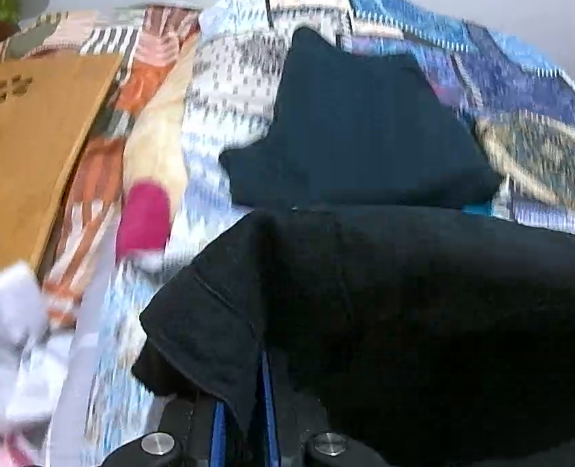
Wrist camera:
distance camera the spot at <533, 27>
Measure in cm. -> 140 centimetres.
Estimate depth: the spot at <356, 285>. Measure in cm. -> 13 centimetres.
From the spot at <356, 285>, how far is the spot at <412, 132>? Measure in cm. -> 34 centimetres.
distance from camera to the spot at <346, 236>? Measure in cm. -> 13 centimetres.
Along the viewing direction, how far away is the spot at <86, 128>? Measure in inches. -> 18 inches.
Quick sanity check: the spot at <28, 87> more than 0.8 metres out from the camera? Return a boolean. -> False
